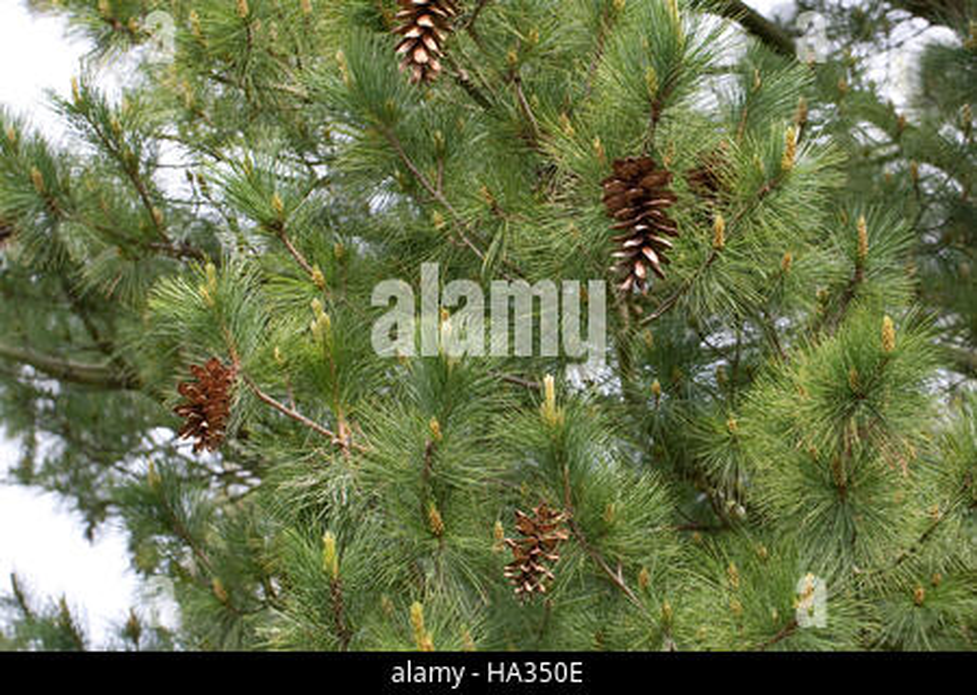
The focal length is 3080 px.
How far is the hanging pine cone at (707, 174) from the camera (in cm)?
278.2
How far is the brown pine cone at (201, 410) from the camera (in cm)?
267.4
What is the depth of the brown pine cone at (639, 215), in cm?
267.4
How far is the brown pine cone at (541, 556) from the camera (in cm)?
262.4
